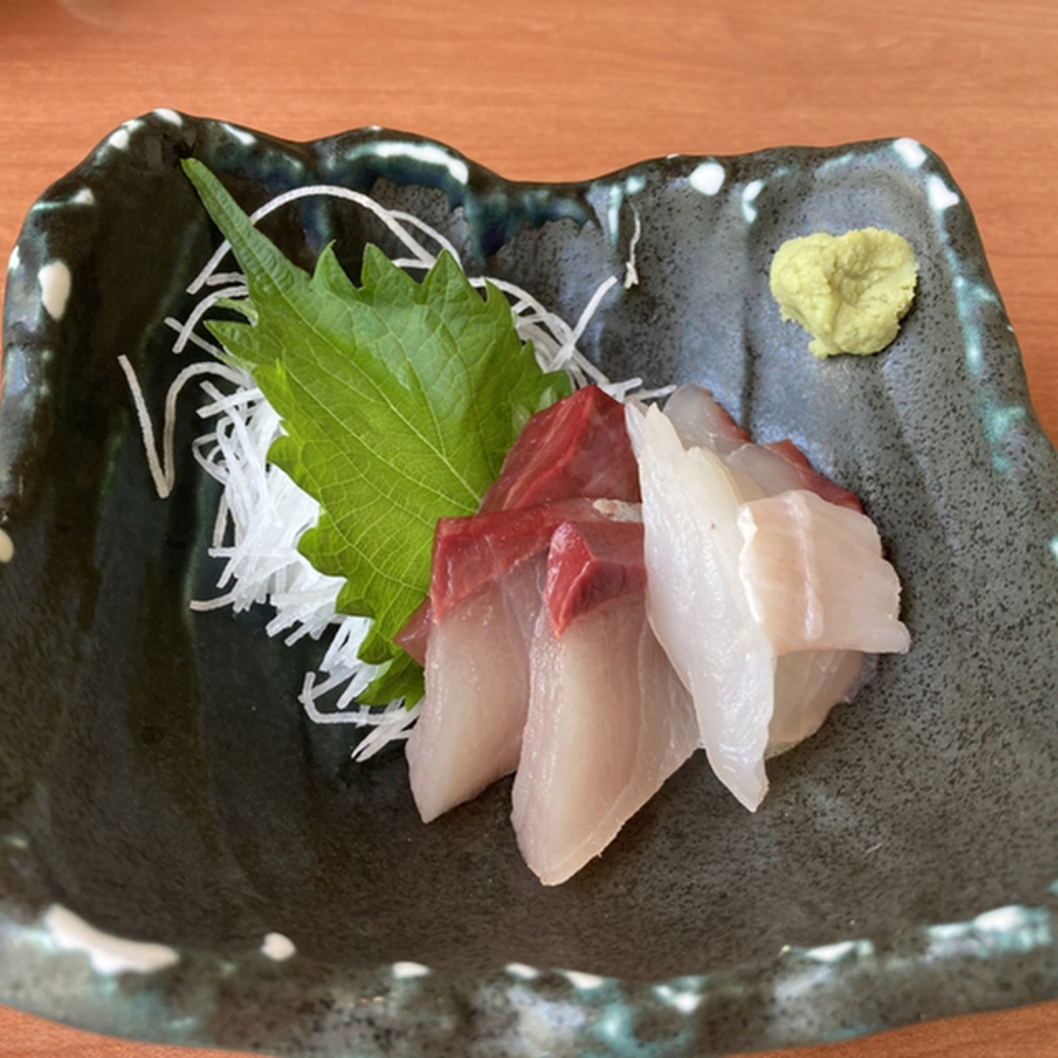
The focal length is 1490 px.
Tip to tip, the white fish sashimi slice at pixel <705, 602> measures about 0.057 m.
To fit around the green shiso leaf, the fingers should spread 0.045 m.
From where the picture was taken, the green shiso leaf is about 0.225 m away.
